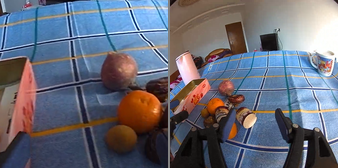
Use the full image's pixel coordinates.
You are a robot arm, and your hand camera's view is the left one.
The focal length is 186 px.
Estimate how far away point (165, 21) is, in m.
0.428
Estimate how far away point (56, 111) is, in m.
0.218
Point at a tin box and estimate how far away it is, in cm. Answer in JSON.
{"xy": [26, 95], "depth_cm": 19.6}
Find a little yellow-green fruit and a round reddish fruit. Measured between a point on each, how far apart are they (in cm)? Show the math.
Little yellow-green fruit: pixel (121, 138), depth ≈ 16.0 cm
Round reddish fruit: pixel (119, 71), depth ≈ 21.7 cm
Gap across the image ≈ 6.4 cm
Depth gap = 21.7 - 16.0 = 5.7 cm
Distance = √(gap across the image² + depth gap²) = √(6.4² + 5.7²) = 8.6 cm
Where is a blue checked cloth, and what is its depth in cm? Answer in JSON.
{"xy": [129, 28], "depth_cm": 40.8}
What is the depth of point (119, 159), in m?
0.160
